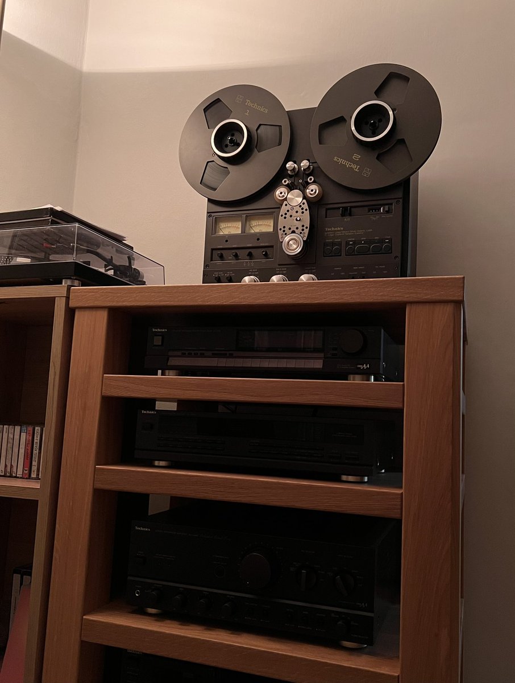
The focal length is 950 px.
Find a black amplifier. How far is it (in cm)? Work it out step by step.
Location: (266, 569)
Edge pixels: (131, 556), (395, 579)
Size in pixels = sqrt((395 - 131)^2 + (579 - 556)^2) = 265 px
True size ≈ 45.0 cm
Distance = focal length * true size / size in pixels = 950 * 45.0 / 265 = 161.3 cm
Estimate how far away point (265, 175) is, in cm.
183.1
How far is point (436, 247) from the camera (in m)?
2.031
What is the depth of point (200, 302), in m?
1.666
